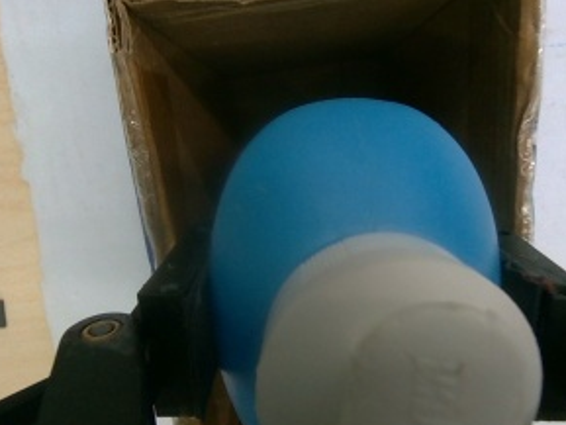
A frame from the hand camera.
Query: Say which is nearer to the lens: the white cap at <398, 359> or the blue bottle at <349, 202>.
Result: Should be the white cap.
Query: Say which is nearer to the lens: the cardboard box at <173, 132> or the spot at <290, 91>.
Result: Should be the cardboard box at <173, 132>.
Query: Say which is nearer to the lens: the spot at <328, 422> or the spot at <104, 218>.
Result: Should be the spot at <328, 422>.
Query: Say which is nearer to the lens: the spot at <91, 188> or the spot at <363, 220>.
Result: Should be the spot at <363, 220>.
Query: Please report the distance between the lens and the spot at <75, 138>. No need to be exact.
Result: About 275mm from the camera.
Query: Estimate depth: the spot at <30, 322>. No need to be exact.
Result: Around 306mm.
